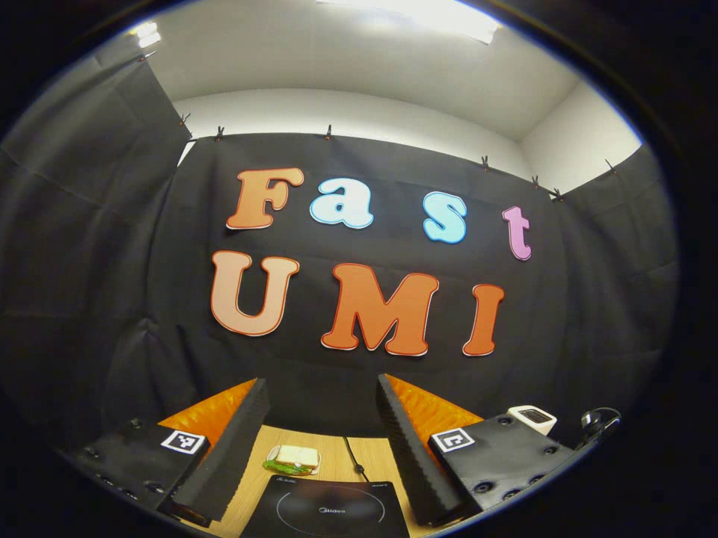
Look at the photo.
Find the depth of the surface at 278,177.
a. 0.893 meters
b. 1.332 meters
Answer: a
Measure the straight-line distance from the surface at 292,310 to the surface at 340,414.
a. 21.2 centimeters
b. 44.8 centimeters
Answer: b
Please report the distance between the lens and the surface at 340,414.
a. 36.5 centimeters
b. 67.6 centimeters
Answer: b
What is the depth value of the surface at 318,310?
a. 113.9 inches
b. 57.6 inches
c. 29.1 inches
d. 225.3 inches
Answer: c
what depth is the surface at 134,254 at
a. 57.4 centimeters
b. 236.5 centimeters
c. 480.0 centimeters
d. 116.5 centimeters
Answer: a
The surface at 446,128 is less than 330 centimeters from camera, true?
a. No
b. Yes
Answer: b
